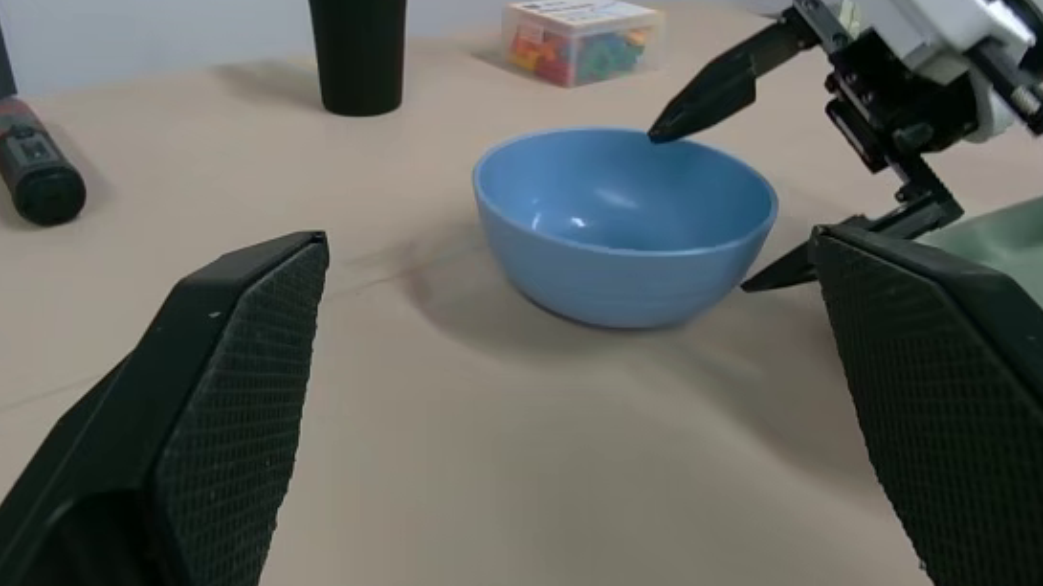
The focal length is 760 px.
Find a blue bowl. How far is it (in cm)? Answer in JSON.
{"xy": [622, 230], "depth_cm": 39.2}
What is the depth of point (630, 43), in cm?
70.2
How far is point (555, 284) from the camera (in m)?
0.306
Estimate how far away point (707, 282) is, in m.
0.300
